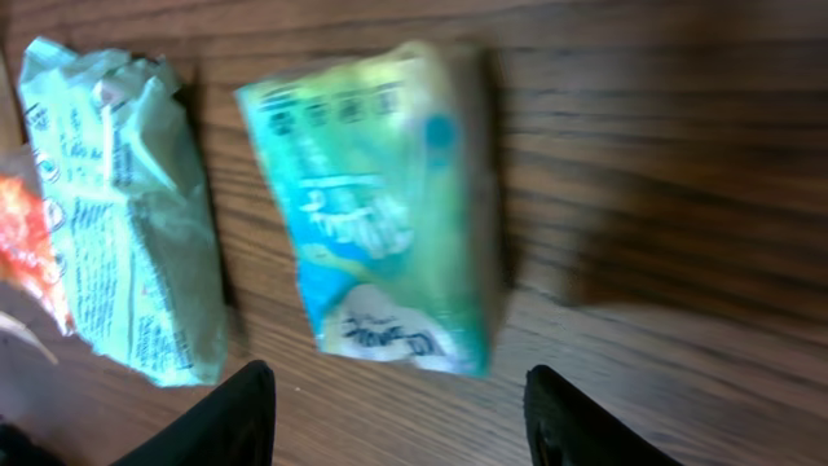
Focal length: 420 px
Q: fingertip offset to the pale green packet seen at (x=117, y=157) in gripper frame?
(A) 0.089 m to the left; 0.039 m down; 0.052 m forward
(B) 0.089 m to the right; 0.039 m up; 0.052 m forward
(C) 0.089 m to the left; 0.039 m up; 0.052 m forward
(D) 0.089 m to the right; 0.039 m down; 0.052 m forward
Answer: C
